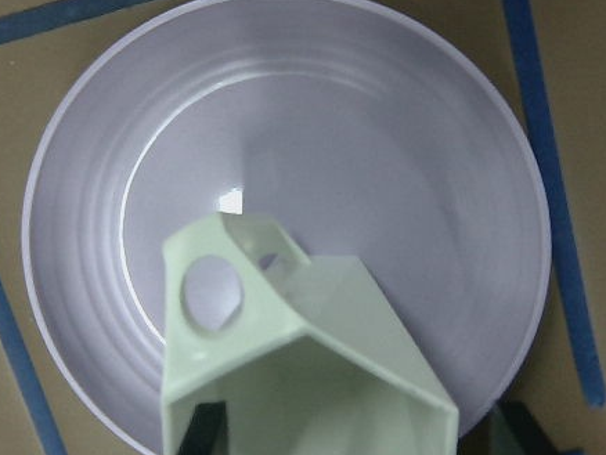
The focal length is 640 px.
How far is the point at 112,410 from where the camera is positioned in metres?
0.27

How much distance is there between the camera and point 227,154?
0.833 feet

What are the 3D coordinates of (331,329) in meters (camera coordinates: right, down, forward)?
(0.008, 0.027, 0.174)

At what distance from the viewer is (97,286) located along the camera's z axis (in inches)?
10.45

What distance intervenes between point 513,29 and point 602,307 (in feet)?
0.40

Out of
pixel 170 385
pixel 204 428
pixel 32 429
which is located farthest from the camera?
pixel 32 429

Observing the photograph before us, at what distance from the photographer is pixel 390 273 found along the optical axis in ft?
0.87

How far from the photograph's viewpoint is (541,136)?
24.9 cm

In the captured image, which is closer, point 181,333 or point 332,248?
point 181,333

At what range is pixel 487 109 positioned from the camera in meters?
0.23

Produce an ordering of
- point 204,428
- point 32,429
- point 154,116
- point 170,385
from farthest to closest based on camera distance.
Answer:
point 32,429 → point 154,116 → point 170,385 → point 204,428

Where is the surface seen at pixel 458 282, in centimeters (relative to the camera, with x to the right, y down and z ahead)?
(6.4, 2.2, 26.1)

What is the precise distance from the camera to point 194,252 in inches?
7.16

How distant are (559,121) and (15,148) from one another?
0.716ft

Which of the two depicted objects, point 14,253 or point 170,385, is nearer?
point 170,385

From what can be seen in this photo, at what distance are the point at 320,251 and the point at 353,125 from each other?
54 mm

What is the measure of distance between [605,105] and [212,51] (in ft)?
0.50

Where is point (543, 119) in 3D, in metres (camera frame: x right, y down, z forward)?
(0.094, -0.042, 0.247)

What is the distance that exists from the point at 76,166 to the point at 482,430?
204mm

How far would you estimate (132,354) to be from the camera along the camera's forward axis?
273 mm

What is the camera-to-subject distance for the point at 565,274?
0.27 meters

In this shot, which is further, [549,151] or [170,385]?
[549,151]

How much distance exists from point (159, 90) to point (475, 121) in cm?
12.0
